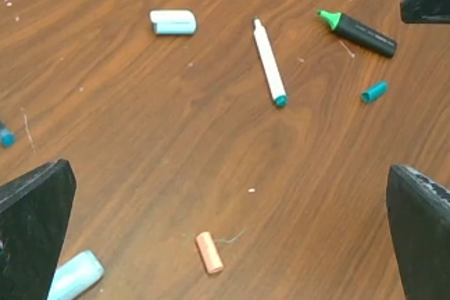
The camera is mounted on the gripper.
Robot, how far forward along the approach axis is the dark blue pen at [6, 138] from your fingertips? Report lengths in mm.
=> 177 mm
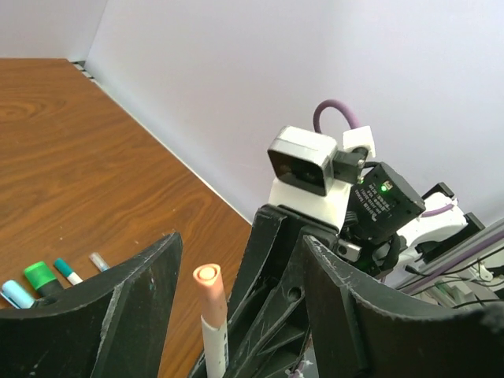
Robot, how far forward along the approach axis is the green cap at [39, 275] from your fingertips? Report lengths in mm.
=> 108 mm
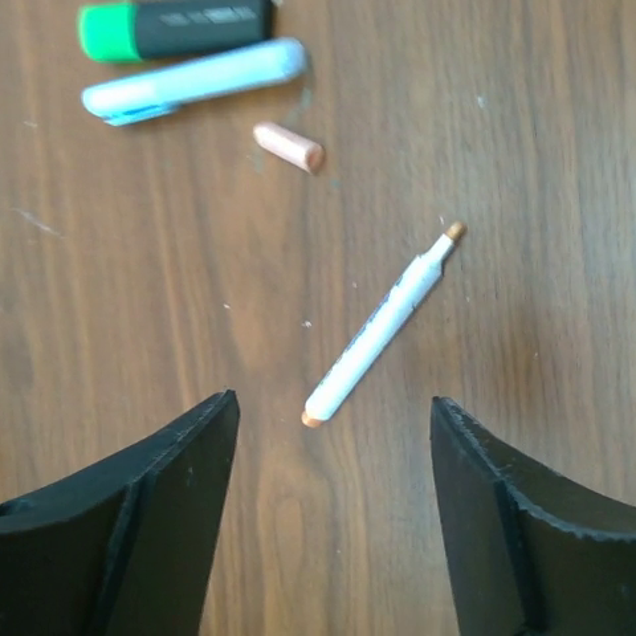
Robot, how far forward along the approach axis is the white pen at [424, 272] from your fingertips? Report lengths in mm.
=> 82 mm
